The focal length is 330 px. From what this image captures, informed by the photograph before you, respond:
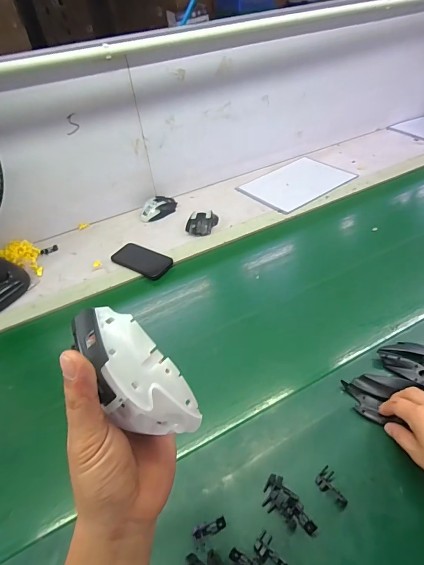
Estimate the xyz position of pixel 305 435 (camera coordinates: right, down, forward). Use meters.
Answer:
(0.138, 0.225, 0.490)

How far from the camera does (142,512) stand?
242 millimetres

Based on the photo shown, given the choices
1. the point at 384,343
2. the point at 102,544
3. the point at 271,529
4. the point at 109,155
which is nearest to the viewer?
the point at 102,544

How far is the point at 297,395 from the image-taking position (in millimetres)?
532

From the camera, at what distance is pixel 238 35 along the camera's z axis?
0.822 m

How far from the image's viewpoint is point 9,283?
2.373 feet

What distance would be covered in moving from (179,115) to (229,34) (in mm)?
220

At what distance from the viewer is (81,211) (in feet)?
2.958

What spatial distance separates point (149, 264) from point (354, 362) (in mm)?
475

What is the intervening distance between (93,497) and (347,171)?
1.053m

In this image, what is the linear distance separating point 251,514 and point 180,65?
0.901 m

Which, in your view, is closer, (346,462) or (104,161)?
(346,462)

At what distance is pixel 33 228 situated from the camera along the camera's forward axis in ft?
2.793

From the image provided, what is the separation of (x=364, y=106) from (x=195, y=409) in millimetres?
1232

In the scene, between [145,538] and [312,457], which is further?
[312,457]

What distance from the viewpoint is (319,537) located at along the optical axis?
0.402 meters

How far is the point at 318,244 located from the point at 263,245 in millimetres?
130

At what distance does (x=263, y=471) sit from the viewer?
0.457 metres

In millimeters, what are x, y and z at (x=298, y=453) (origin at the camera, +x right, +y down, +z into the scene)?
(123, 243, 472)

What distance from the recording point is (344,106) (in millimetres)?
1081

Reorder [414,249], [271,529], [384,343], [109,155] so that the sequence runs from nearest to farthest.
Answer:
1. [271,529]
2. [384,343]
3. [414,249]
4. [109,155]

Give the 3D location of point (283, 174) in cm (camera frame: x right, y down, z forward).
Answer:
(22.5, -34.0, 105.0)

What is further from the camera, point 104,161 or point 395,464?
point 104,161
